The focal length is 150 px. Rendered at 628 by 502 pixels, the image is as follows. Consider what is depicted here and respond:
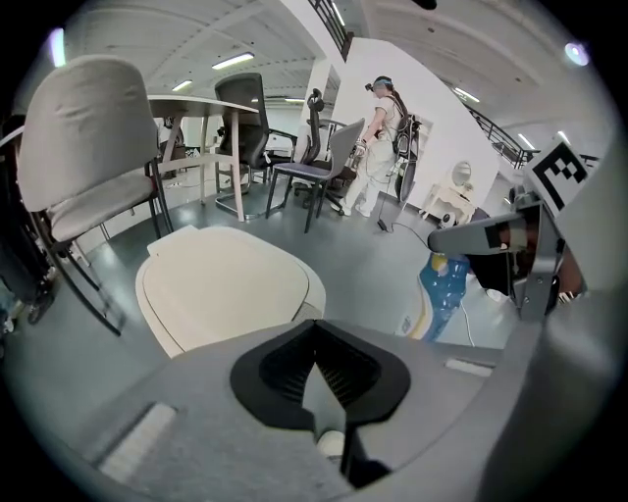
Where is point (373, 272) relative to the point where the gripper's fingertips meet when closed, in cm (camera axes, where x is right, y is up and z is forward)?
(38.7, -9.3, 79.0)

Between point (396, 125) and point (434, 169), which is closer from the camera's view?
point (396, 125)

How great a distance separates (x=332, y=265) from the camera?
87.1 cm

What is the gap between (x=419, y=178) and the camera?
2580mm

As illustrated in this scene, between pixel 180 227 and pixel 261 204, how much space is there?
734 millimetres

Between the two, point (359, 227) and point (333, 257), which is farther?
point (359, 227)

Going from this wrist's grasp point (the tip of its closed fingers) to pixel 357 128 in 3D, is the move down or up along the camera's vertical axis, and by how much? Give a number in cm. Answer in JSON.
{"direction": "up", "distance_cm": 70.4}

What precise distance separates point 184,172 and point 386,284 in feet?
15.61

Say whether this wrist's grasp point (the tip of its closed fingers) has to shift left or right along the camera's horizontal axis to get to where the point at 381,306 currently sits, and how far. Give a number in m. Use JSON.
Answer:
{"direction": "right", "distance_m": 0.353}

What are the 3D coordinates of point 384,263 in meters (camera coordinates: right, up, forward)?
(0.525, -0.102, 1.005)

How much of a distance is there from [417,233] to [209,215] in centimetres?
229.9

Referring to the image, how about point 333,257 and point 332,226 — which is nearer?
point 333,257

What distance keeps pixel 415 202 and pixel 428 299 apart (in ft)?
12.01

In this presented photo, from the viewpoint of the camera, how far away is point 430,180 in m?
2.50

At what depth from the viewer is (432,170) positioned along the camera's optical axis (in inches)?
93.57

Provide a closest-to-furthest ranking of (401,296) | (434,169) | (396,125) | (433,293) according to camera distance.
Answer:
(433,293), (401,296), (396,125), (434,169)

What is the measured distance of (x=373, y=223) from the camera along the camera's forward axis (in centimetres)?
158.3

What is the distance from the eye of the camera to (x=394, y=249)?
1208mm

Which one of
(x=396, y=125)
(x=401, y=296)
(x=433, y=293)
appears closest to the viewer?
(x=433, y=293)

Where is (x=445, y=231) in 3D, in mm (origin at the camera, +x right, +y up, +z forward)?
(149, 19, 131)

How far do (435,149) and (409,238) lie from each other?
95.82 inches

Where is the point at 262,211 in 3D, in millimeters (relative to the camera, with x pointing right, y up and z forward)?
(-419, 327, 1229)

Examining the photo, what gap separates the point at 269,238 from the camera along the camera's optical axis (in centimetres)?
94.2

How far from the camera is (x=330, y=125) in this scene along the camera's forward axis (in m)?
1.81

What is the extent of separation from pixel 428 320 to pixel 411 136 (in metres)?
1.57

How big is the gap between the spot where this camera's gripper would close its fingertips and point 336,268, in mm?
761

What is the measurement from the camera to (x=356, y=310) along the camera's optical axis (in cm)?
65.6
